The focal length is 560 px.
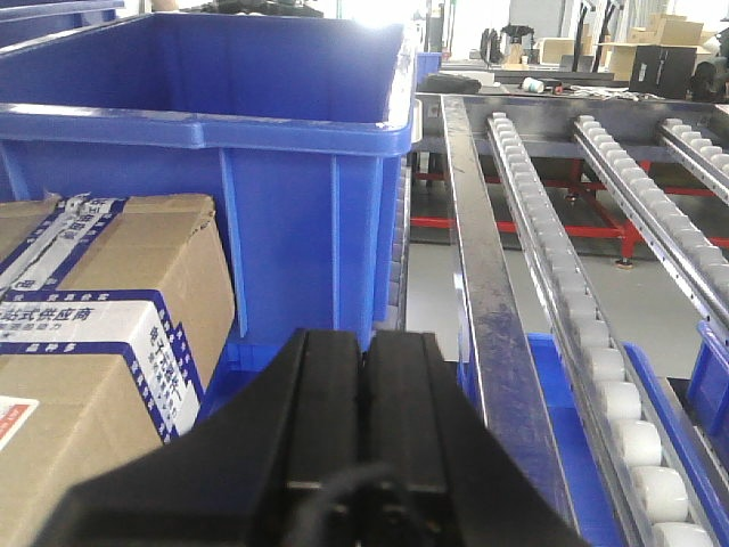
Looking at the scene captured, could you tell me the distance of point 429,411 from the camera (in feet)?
0.290

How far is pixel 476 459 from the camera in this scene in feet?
0.254

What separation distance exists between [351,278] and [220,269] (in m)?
0.080

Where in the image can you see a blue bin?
(229,114)

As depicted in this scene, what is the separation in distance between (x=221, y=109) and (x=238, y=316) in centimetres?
42.3

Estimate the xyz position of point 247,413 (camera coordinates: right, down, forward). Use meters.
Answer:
(-0.016, 0.024, 0.084)

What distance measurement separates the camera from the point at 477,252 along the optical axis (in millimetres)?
483

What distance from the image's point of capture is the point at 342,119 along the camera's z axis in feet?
2.308

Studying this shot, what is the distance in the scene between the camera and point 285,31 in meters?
0.695

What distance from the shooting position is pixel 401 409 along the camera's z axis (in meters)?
0.088

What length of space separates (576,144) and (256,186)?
91.0 cm

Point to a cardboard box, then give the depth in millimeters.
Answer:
[104,331], 249 millimeters

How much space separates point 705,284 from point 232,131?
0.453 m

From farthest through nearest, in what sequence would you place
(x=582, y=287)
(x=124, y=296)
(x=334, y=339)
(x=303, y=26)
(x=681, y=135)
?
1. (x=681, y=135)
2. (x=303, y=26)
3. (x=582, y=287)
4. (x=124, y=296)
5. (x=334, y=339)

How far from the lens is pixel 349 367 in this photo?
10.2cm

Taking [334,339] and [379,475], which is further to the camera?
[334,339]

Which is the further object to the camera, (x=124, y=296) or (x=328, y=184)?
(x=328, y=184)

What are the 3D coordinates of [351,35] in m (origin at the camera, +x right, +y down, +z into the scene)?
(-0.002, -0.266, 0.698)

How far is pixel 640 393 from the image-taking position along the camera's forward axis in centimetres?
37.4
